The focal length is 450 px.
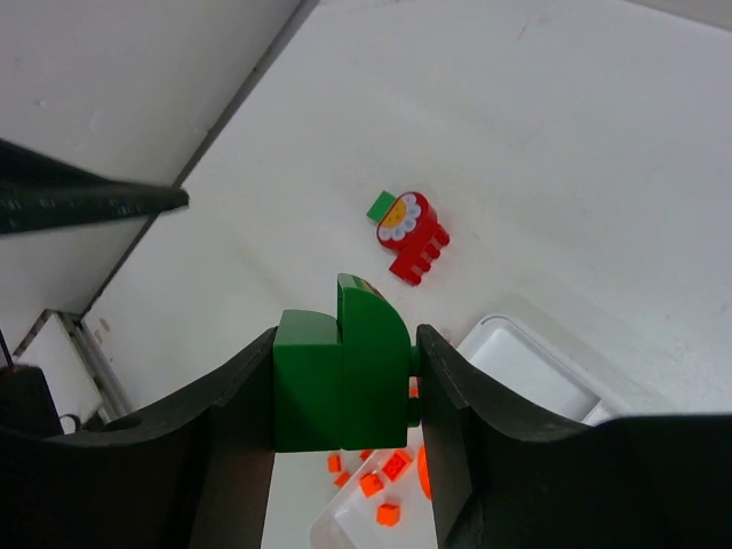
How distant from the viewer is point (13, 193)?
111 mm

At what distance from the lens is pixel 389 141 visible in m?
0.511

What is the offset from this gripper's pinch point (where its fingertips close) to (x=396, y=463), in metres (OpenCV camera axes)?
(0.030, 0.146, 0.251)

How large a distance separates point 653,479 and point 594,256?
1.313ft

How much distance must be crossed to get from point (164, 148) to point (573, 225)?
0.599 meters

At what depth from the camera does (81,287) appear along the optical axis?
2.410 feet

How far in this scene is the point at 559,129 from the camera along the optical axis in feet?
1.411

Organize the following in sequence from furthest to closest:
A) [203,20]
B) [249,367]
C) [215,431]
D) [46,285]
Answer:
[46,285] > [203,20] > [249,367] > [215,431]

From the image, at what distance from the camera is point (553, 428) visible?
64mm

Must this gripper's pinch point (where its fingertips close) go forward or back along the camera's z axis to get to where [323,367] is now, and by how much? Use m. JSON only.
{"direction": "back", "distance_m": 0.027}

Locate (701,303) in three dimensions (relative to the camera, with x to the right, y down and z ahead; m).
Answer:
(0.259, 0.020, 0.348)

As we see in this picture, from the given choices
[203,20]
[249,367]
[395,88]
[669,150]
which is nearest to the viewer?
[249,367]

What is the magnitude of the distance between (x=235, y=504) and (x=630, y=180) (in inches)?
16.47

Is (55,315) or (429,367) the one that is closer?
(429,367)

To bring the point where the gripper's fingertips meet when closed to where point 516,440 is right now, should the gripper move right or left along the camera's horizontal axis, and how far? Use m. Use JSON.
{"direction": "right", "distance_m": 0.021}

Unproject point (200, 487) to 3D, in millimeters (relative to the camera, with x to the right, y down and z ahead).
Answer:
(-26, 33, 70)

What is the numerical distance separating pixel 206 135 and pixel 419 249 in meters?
0.483

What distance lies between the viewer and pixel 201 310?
0.568 meters

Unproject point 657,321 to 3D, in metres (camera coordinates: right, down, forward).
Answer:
(0.231, 0.035, 0.357)

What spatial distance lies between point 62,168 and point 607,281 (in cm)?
38.4

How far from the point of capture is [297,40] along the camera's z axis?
0.619m

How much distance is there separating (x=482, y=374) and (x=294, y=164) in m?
0.505

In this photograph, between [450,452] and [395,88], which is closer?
[450,452]

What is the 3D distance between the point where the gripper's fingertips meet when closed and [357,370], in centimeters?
2.6

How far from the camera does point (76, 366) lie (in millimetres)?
636

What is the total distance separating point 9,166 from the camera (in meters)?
0.143

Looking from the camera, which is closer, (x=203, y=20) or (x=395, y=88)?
(x=395, y=88)
